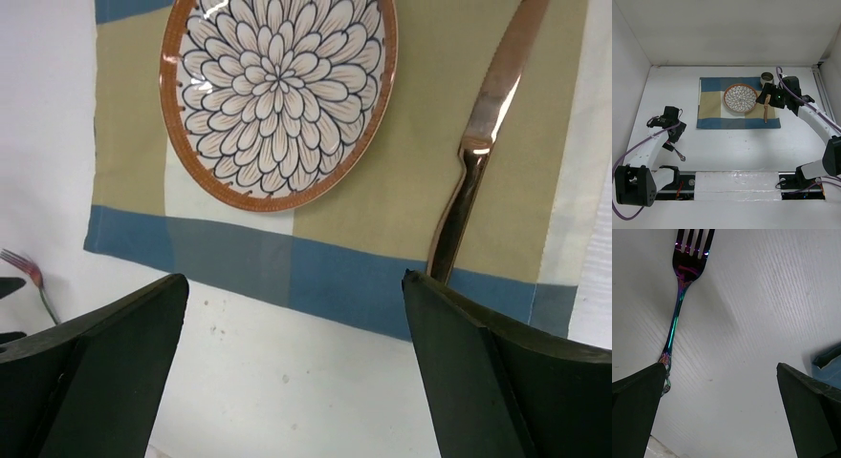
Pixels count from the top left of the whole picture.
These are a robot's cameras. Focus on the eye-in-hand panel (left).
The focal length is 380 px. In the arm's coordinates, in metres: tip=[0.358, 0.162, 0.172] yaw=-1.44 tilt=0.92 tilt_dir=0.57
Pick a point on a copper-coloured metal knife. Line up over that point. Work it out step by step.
Copper-coloured metal knife: pixel (478, 143)
Going straight down, the gripper lands at: (397, 245)
Offset right in the picture ≈ 0.053 m
Offset up in the picture ≈ 0.068 m
Picture right, in the arm's axes = (cos(yaw), sin(yaw)) = (cos(-1.44), sin(-1.44)) = (0.130, -0.991)
Picture up, in the arm's axes = (-sin(yaw), cos(yaw)) = (0.991, 0.130)
Move = offset right × picture right + offset up × picture up = 0.053 × (0.130, -0.991) + 0.068 × (0.991, 0.130) = (0.074, -0.044) m
Target = tip + move = (0.358, 0.162) + (0.074, -0.044) = (0.432, 0.118) m
Distance to move = √(0.074² + (-0.044)²) = 0.086 m
Lined up already (within 0.02 m)? 0.086 ≥ 0.02, so no
